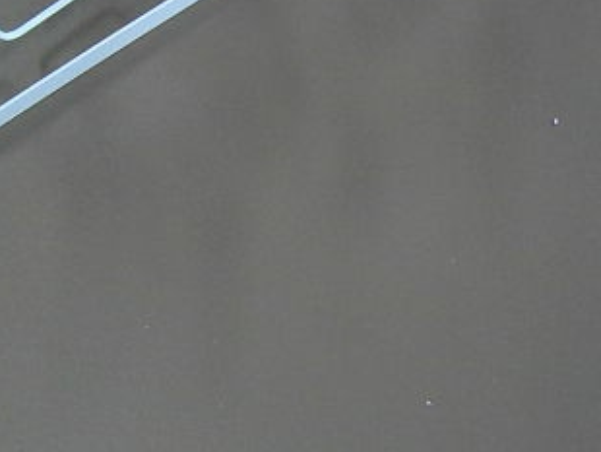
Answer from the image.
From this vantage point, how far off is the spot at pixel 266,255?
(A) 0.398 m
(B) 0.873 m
(A) 0.398 m

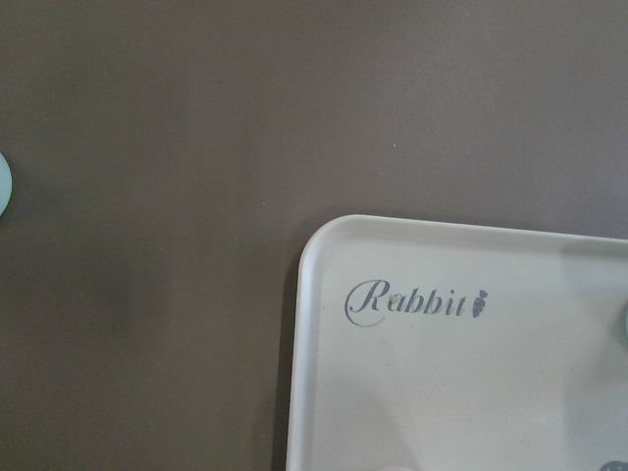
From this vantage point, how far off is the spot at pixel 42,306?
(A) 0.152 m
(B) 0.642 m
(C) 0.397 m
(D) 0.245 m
(D) 0.245 m

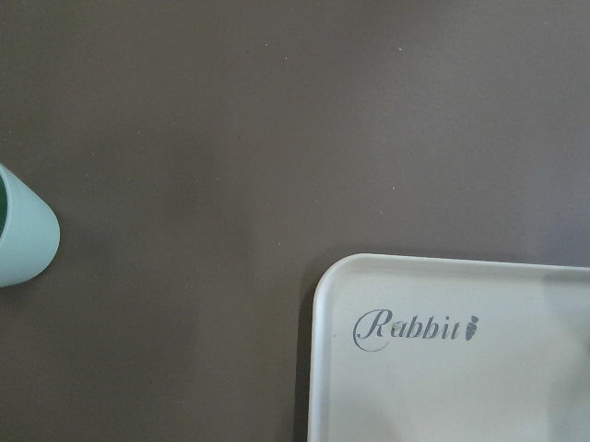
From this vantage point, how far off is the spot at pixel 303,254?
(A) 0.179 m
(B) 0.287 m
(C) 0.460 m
(B) 0.287 m

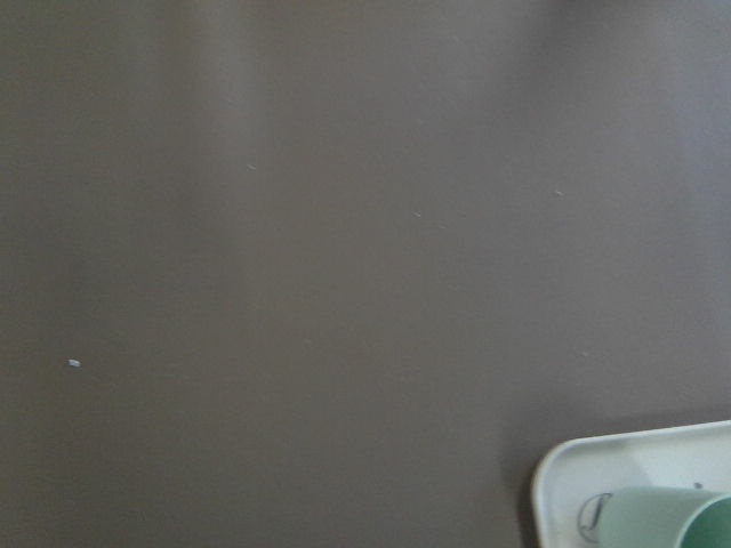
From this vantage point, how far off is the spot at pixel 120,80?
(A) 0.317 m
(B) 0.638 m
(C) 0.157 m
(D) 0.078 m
(A) 0.317 m

